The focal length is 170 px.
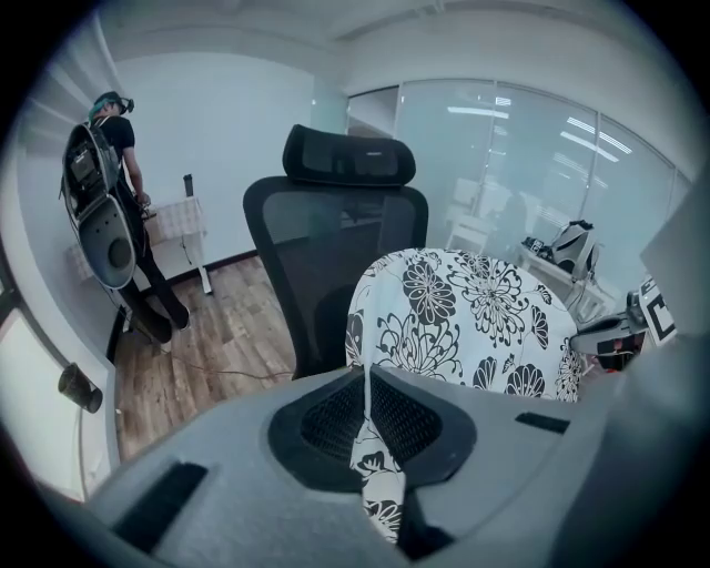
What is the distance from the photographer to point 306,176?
1.077 ft

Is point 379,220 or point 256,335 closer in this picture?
point 379,220

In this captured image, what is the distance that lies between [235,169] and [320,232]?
1.946 meters

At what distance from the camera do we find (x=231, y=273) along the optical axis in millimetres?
1666

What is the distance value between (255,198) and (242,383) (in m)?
1.007

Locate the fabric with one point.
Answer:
[377,489]

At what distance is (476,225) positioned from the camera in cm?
137.7

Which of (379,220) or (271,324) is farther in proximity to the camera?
(271,324)

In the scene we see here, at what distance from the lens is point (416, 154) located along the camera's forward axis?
1642mm

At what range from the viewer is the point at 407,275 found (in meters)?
0.168

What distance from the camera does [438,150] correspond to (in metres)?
1.464

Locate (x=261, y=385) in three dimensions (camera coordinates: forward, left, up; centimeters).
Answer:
(79.0, 56.5, -57.6)

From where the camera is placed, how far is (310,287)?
37.6 cm

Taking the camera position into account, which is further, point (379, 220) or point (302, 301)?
point (379, 220)

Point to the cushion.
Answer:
(460, 323)

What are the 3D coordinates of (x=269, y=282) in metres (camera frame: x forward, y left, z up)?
(1.602, 0.940, 0.022)

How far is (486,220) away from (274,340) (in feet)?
7.266

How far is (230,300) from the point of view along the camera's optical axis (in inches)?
51.96

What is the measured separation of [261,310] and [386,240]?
4.166ft
